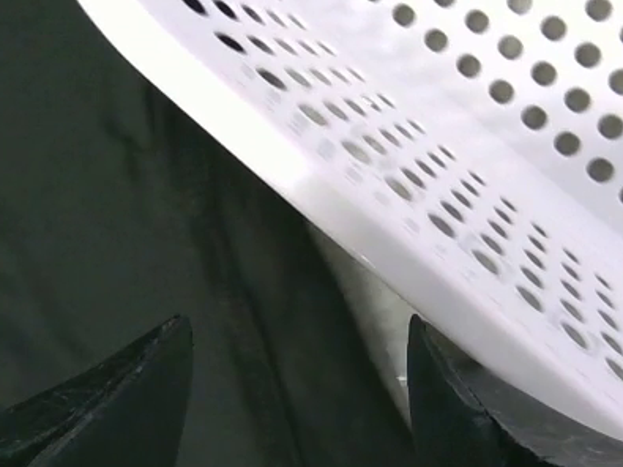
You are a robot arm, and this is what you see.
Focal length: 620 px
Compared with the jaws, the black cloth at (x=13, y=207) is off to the left.
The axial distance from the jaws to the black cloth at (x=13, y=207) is 8 centimeters.
